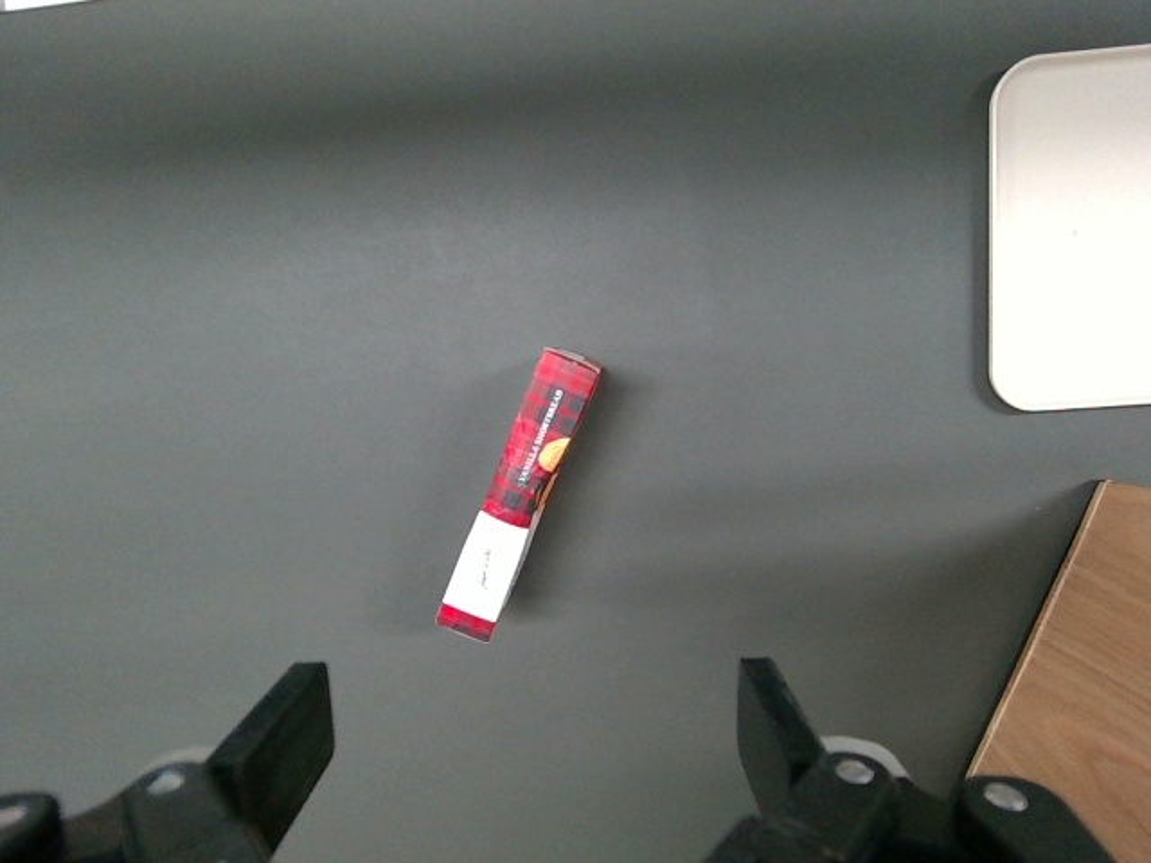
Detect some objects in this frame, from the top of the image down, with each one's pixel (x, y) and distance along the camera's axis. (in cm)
1. white plastic tray: [1070, 196], 51.7 cm
2. red plaid box: [563, 383], 47.0 cm

